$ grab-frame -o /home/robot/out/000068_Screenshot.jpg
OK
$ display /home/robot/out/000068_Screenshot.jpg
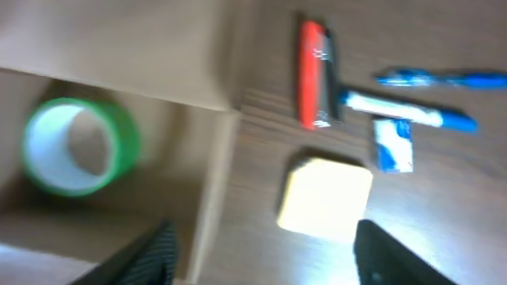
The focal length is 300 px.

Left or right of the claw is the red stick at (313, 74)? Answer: right
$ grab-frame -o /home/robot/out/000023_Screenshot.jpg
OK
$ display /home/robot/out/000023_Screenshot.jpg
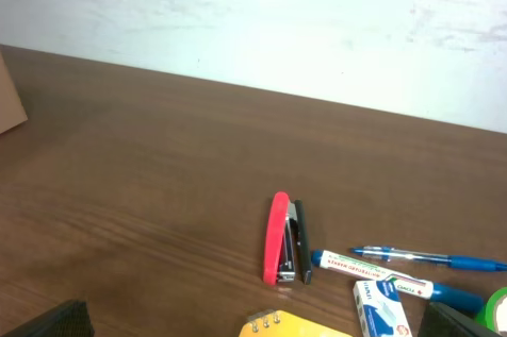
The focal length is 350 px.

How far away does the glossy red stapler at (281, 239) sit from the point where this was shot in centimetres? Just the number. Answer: 31
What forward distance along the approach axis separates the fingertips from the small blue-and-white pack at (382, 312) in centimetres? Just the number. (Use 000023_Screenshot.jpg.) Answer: 13
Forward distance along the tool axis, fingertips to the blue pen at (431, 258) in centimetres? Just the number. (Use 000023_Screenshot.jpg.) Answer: 19
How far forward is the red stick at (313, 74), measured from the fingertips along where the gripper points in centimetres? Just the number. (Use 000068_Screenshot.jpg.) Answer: 21
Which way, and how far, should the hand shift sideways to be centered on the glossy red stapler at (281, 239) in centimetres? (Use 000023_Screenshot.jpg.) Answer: 2 to the right
